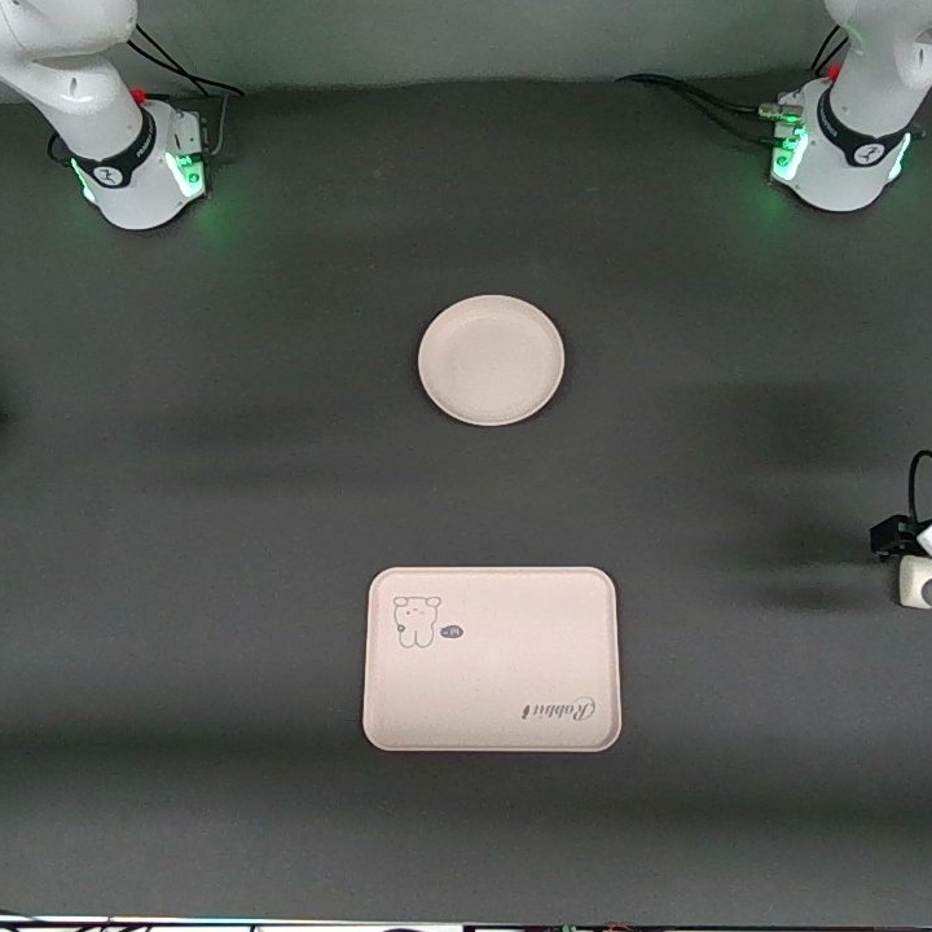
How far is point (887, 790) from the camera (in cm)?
95.4
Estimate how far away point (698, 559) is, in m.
1.059
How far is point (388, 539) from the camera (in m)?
1.086
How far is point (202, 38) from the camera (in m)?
1.280
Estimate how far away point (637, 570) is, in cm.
105.6
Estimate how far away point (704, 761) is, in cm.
97.6
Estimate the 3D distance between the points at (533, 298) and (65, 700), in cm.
80.0
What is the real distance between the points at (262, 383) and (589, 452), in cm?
46.0
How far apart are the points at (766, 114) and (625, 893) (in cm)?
108.8
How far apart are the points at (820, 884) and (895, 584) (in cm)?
35.9
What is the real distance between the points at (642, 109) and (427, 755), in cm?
99.5
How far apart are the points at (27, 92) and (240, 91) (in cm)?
39.2
